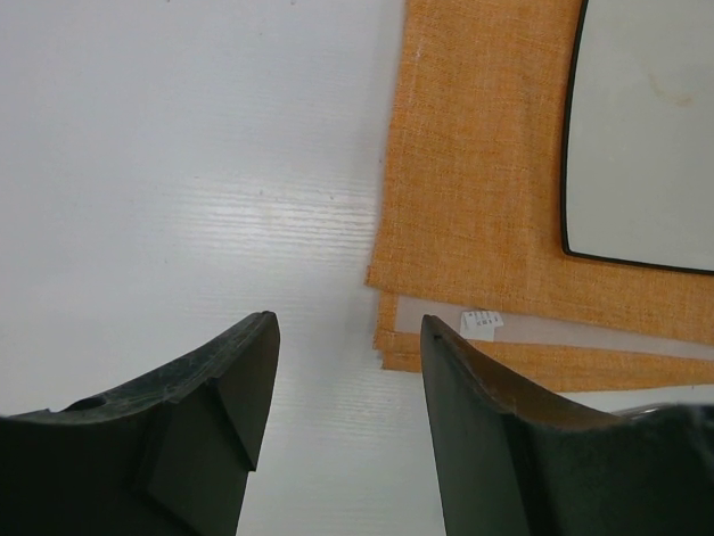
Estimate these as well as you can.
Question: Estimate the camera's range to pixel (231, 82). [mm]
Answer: Estimated at 327 millimetres.

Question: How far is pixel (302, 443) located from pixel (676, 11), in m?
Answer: Somewhere around 0.416 metres.

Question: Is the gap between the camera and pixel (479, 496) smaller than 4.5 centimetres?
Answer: Nope

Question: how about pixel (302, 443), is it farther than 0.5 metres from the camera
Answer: Nope

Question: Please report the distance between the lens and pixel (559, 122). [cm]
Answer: Roughly 32.2 centimetres.

